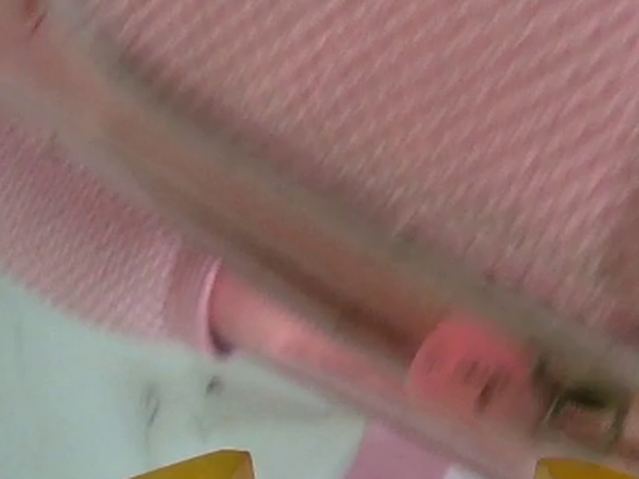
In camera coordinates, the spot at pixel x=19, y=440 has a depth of 25.7 centimetres.
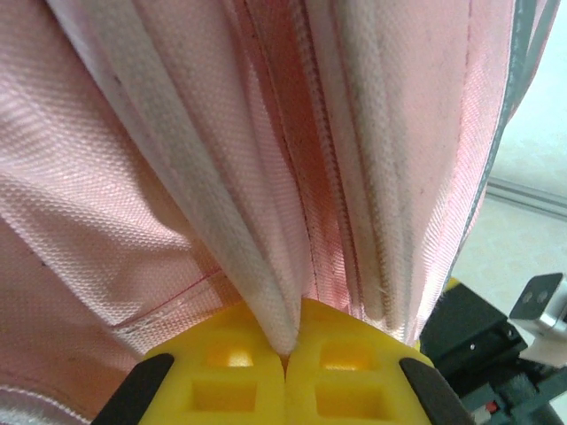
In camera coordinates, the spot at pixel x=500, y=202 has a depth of 74.4 centimetres.
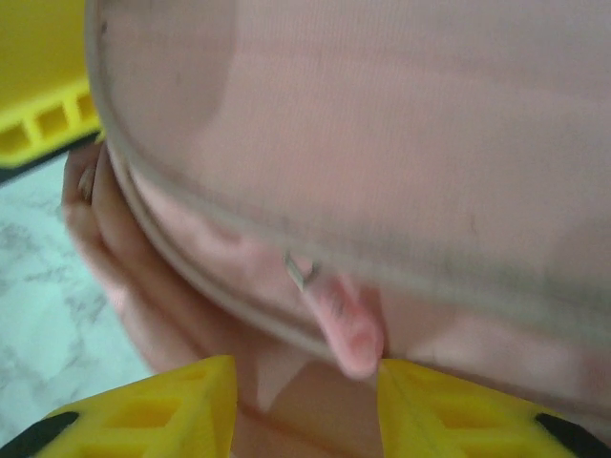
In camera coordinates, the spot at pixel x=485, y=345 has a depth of 7.8 centimetres.
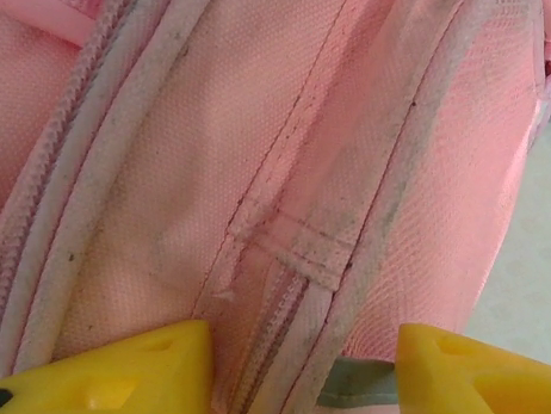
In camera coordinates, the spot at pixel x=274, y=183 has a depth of 8.6 centimetres.
